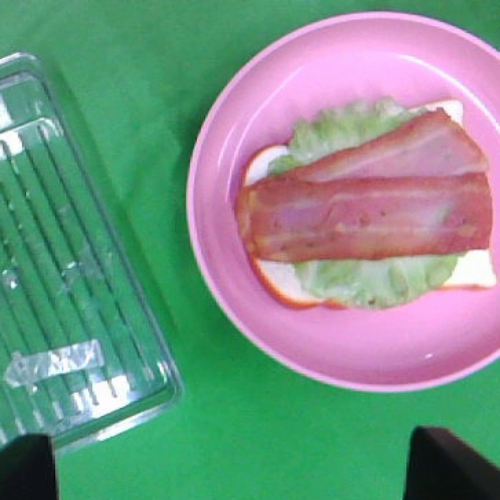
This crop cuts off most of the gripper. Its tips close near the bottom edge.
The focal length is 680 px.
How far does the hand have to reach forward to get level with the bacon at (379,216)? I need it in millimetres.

254 mm from the fingertips.

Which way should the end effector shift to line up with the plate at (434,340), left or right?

Right, that's it.

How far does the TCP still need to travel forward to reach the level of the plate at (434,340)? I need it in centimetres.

It's 24.9 cm.

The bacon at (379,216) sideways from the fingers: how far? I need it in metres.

Estimate: 0.084 m to the right.

